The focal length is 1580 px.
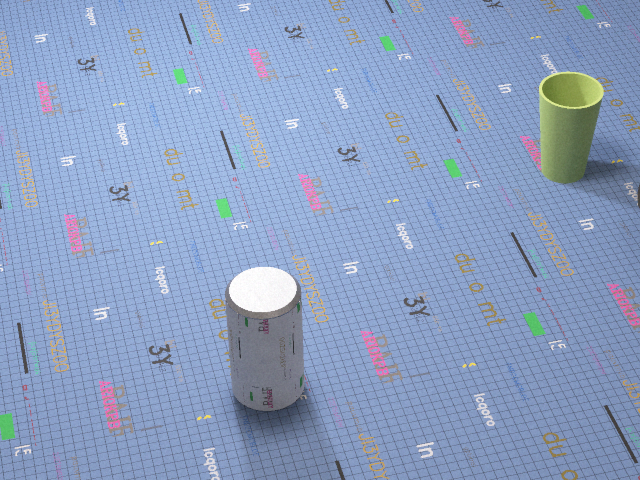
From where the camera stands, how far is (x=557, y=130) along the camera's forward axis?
1606 millimetres

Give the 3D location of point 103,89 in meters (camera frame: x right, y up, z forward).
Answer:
(-0.247, 0.172, 1.801)

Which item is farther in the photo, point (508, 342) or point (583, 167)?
point (583, 167)

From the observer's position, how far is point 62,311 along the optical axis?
151.9 centimetres

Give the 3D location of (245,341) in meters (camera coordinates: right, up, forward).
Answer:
(-0.064, -0.087, 1.357)

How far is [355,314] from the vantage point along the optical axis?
1508mm

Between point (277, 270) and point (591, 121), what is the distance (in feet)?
1.36

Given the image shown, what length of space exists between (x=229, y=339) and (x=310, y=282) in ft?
0.60

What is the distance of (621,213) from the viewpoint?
161.6 cm

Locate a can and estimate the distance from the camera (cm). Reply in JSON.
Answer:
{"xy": [265, 338], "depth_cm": 134.9}

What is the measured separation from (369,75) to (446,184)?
8.53 inches

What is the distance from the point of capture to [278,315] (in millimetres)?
1337

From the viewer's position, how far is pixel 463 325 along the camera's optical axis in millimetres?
1494

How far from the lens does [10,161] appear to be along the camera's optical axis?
1.70 meters

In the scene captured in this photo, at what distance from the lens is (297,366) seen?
139.3 centimetres

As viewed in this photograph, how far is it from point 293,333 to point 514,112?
509mm

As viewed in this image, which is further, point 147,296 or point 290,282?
point 147,296
